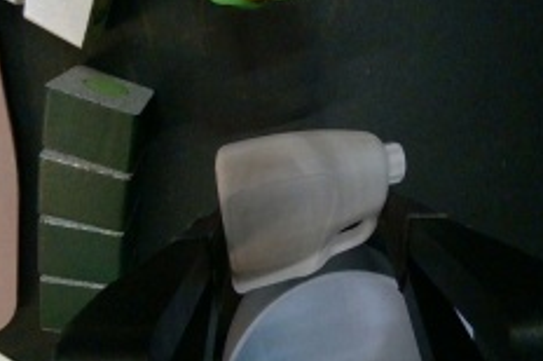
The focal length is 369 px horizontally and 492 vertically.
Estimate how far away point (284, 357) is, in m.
0.233
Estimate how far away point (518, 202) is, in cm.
23.9
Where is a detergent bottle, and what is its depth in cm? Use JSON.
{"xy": [305, 209], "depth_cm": 12.2}
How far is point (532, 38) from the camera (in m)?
0.211
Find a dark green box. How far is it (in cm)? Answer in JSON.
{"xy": [94, 191], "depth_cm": 15.9}
